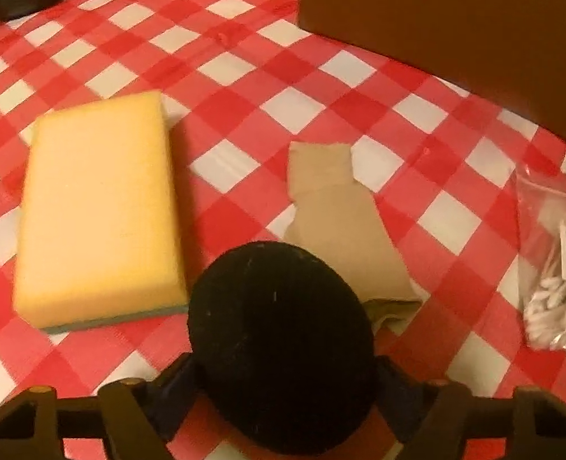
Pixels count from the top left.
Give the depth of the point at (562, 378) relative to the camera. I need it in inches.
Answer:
approximately 6.4 in
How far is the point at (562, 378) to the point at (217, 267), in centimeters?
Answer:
approximately 17.2 cm
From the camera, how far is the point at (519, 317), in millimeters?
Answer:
approximately 177 mm
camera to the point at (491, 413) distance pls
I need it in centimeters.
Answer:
approximately 8.1 cm
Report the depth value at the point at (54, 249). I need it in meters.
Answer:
approximately 0.149 m
